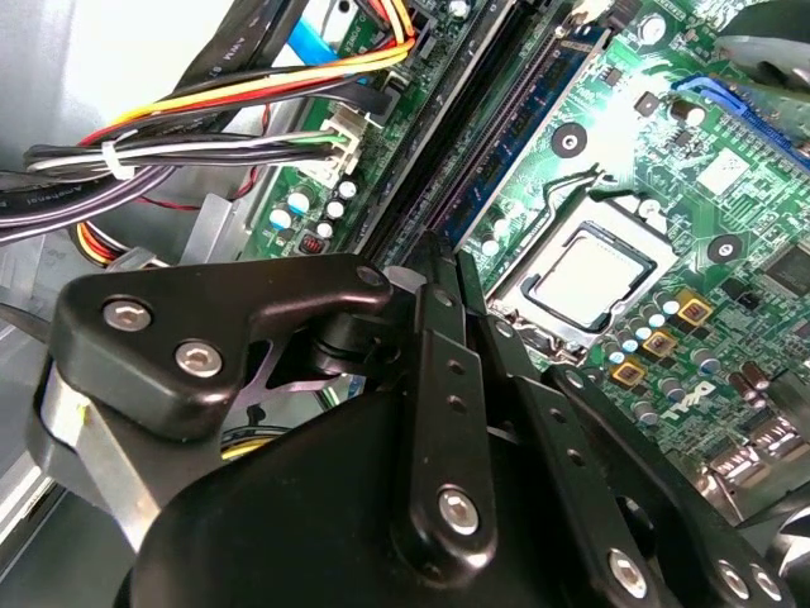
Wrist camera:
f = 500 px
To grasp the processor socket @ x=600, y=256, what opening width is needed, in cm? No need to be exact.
6 cm
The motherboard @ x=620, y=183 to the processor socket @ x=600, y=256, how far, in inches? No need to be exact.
1 in
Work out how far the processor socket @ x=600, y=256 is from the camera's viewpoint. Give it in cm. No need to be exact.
19 cm
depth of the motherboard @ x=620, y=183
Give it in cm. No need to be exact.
18 cm
